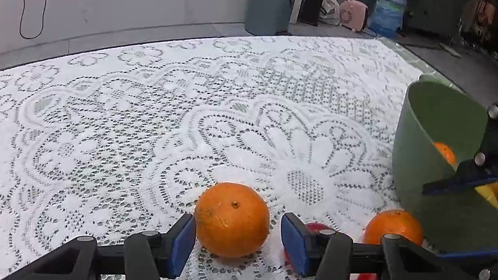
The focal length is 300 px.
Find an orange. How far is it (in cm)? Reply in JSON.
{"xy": [232, 217], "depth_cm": 16.7}
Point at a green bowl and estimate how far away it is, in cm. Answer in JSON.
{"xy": [459, 222], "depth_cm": 16.3}
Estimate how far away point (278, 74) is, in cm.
38.0
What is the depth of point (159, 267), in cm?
10.3
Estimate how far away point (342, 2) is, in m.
2.009
